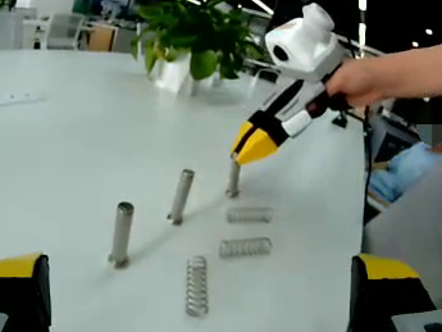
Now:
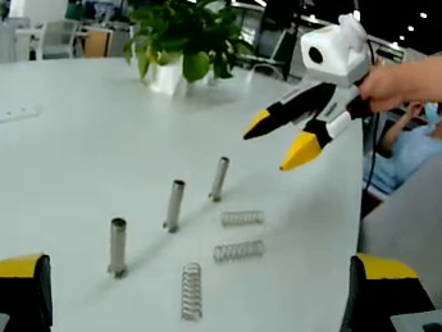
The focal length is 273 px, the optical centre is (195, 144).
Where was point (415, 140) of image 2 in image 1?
[414, 154]
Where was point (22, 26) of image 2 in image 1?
[28, 16]
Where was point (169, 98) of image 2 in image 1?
[174, 94]
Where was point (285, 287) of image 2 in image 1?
[290, 286]
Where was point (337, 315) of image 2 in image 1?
[342, 317]
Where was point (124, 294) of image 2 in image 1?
[127, 284]
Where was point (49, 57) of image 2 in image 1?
[54, 48]
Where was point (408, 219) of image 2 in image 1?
[411, 225]
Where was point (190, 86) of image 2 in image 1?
[195, 84]
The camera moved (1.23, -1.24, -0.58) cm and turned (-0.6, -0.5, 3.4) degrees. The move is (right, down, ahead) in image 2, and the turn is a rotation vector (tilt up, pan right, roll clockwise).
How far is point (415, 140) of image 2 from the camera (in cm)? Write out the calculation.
Match in image 1: (414, 154)
Lens distortion: too large to triangulate
Depth ≈ 88.8 cm
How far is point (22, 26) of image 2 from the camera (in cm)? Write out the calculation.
Match in image 1: (28, 16)
Lens distortion: too large to triangulate
Depth ≈ 306.6 cm
